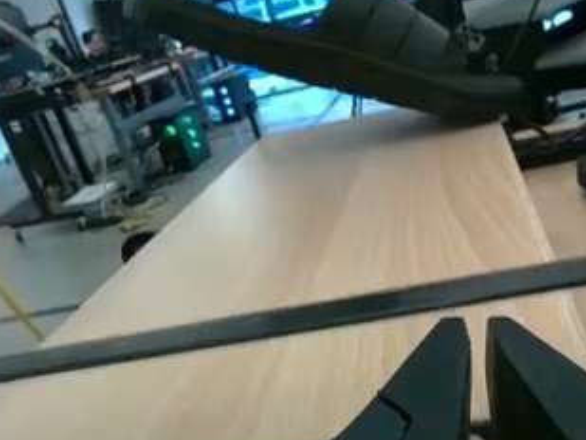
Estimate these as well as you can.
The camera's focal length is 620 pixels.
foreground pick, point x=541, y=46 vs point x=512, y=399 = Point x=512, y=399.
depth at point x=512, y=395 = 8cm.
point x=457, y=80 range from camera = 40cm.
